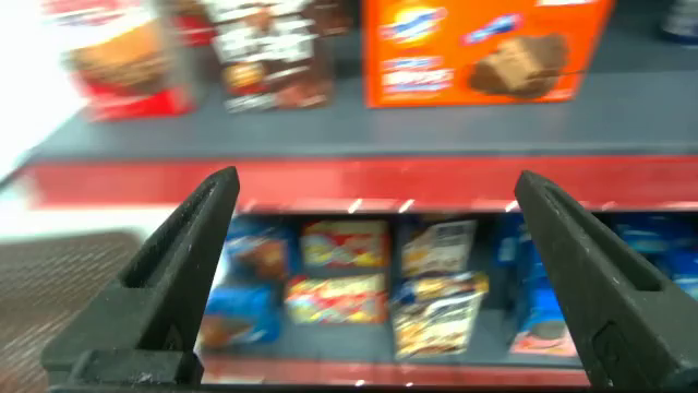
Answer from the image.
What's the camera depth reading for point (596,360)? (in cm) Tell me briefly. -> That's 8.5 cm.
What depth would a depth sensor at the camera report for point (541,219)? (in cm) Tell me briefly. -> Close to 10.9 cm.
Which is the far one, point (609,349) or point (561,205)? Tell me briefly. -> Point (561,205) is further away.
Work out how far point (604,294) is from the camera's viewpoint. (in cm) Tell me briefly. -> Around 8.1 cm.
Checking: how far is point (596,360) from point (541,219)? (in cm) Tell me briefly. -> Somewhere around 4.0 cm.
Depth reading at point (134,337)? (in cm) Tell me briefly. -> It's about 6.8 cm away.
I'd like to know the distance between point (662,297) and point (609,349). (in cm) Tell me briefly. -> 1.6 cm
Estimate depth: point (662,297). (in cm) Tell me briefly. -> About 7.6 cm from the camera.
